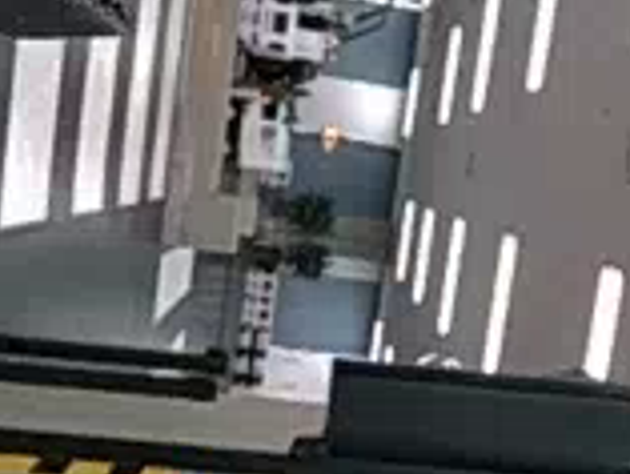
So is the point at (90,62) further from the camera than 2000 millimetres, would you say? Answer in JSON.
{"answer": true}
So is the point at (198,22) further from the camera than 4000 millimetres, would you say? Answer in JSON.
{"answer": true}
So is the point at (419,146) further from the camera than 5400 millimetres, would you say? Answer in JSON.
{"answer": true}
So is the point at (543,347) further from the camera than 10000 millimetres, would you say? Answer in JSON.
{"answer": false}
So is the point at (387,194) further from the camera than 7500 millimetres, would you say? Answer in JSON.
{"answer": true}
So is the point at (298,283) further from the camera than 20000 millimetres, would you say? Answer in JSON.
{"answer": false}
